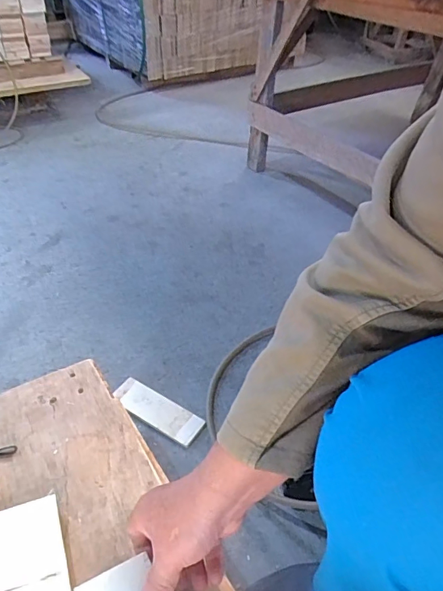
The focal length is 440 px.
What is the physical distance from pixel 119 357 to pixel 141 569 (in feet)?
1.761

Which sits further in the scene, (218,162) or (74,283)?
(218,162)

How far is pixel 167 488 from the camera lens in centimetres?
38.9

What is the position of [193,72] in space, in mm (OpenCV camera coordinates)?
(-140, -1121, 2252)

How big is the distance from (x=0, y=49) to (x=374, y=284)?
1.814 m

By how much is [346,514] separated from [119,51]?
2.351 meters

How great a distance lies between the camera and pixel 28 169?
1.507m

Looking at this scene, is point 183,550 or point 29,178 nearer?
point 183,550

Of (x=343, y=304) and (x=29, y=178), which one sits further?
(x=29, y=178)

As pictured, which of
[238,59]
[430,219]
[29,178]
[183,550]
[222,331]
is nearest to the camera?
[430,219]

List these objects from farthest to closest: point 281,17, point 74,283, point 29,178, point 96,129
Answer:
point 96,129 → point 29,178 → point 281,17 → point 74,283

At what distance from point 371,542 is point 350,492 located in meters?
0.028

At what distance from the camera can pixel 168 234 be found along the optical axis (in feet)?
4.126

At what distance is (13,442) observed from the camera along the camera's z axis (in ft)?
1.771

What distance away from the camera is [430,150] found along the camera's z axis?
265mm

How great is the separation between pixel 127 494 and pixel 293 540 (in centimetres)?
29.0

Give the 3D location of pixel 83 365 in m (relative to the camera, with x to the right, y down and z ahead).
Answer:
(-0.205, 0.104, 0.637)

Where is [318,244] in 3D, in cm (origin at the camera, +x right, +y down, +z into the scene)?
(26.7, -13.9, 122.0)

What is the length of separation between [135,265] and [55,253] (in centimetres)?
22.3

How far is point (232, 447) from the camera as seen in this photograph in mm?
352

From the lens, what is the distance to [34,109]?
6.004ft

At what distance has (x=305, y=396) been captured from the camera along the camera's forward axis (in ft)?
1.057

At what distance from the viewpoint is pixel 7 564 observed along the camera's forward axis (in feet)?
1.374
